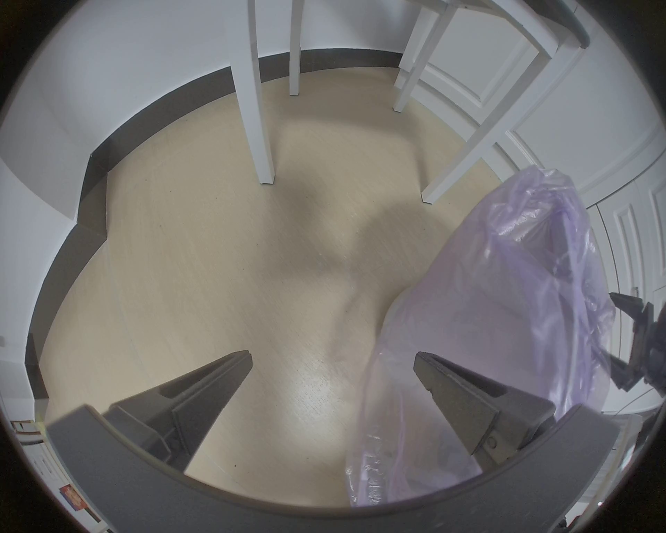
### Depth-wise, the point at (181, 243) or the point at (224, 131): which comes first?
The point at (181, 243).

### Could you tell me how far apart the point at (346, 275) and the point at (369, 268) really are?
~4.2 cm.

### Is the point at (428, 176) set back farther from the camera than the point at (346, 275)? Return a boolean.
True

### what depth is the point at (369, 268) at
~28.8 cm.

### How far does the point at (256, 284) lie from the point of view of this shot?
~25.7 cm.

